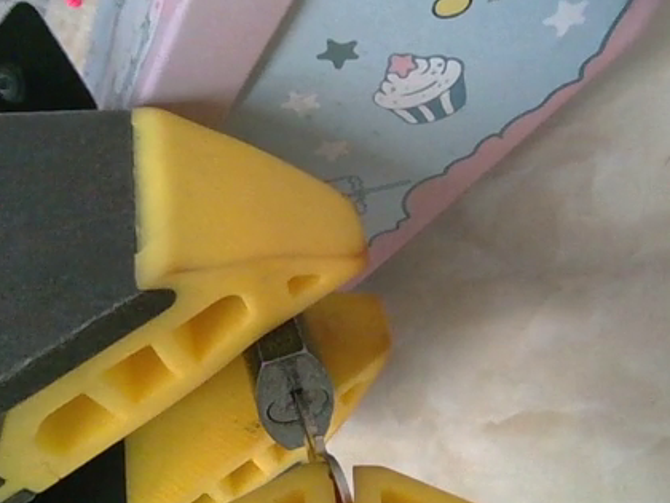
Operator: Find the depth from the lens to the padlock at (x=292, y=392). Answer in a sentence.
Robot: The depth is 0.107 m.
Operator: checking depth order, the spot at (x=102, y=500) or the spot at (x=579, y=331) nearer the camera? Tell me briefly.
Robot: Looks like the spot at (x=102, y=500).
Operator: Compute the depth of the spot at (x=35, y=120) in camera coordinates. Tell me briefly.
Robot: Around 0.101 m.
